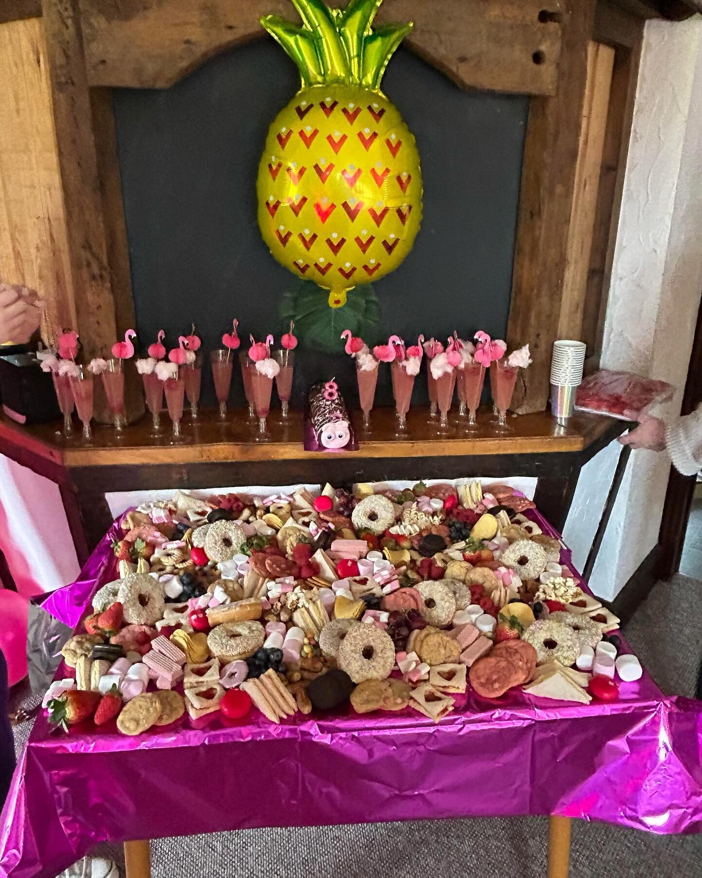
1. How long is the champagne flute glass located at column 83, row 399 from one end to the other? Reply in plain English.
It's about 0.17 metres long.
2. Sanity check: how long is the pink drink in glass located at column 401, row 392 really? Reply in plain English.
Probably 0.17 metres.
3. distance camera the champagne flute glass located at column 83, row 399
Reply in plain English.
Roughly 2.28 metres.
